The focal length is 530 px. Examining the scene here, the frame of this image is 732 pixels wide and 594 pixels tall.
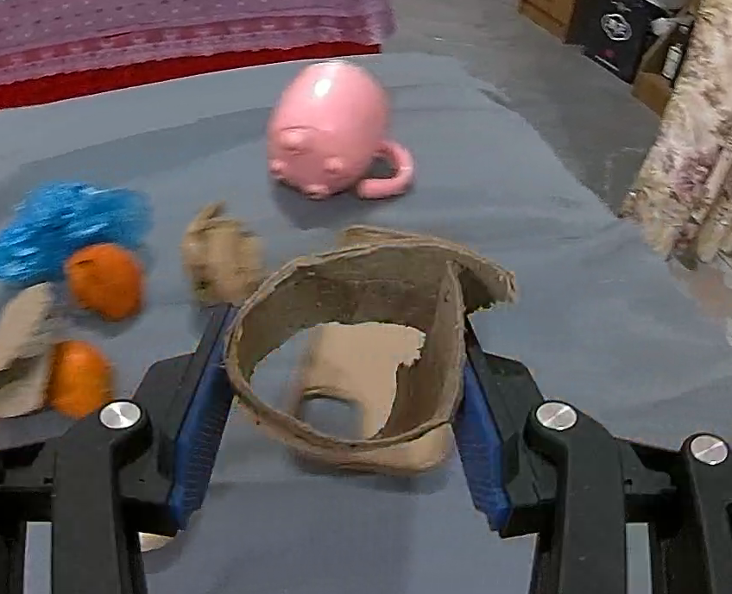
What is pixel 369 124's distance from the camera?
1.105 ft

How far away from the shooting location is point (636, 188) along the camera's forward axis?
38.35 inches

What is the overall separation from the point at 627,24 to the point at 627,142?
617 millimetres

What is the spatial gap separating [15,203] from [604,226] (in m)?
0.416

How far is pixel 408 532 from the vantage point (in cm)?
21.8

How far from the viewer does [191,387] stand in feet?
0.288

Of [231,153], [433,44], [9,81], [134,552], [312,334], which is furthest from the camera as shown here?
[433,44]

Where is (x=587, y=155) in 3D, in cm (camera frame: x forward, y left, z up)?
(135.7, -62.1, 36.8)

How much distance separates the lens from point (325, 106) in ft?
1.054

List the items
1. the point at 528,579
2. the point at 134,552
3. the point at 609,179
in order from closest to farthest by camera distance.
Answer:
the point at 134,552
the point at 528,579
the point at 609,179

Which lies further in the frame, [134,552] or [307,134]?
[307,134]

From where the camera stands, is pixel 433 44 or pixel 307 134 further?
pixel 433 44

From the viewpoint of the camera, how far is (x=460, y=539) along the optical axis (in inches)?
8.55

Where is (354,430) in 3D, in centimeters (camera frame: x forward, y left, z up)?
(24.8, 0.5, -6.4)

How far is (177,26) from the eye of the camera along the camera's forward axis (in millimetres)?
1016

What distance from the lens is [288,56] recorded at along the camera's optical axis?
45.53 inches

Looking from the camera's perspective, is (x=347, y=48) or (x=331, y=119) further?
(x=347, y=48)

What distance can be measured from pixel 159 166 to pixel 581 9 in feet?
6.822

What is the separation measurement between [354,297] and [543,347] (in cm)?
20.0

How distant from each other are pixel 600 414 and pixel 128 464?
24.9 cm

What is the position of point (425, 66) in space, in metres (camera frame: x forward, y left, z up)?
(0.490, -0.061, 0.225)

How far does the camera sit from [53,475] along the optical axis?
6.8 cm
